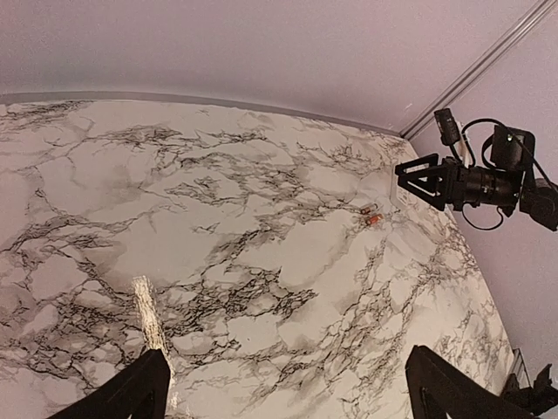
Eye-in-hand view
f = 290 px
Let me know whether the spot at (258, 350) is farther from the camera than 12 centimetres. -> Yes
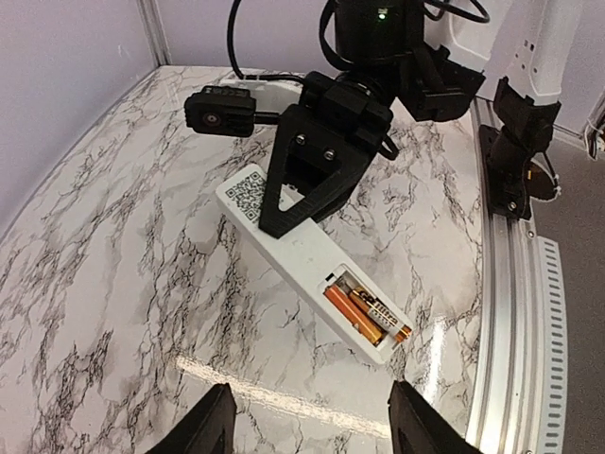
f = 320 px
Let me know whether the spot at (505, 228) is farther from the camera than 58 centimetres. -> No
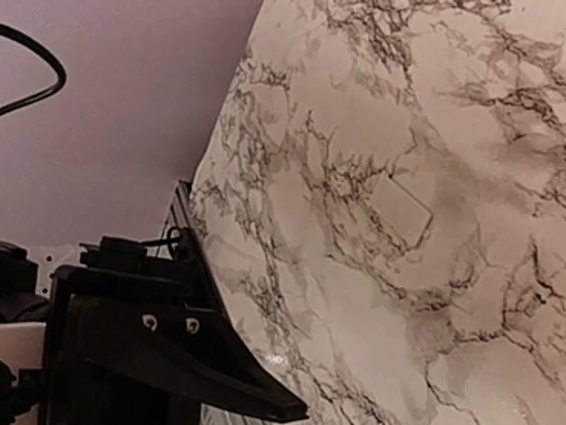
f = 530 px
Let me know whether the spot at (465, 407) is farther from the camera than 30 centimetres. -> No
